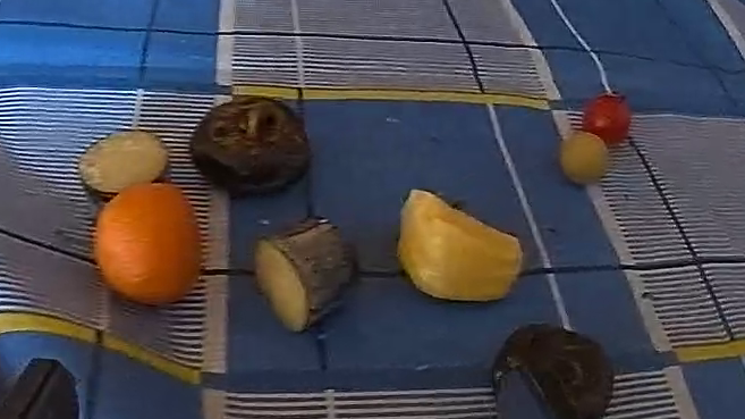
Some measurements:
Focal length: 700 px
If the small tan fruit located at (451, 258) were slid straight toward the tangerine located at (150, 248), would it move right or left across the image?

Left.

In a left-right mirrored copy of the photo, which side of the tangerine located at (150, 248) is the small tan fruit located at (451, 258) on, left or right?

Left.

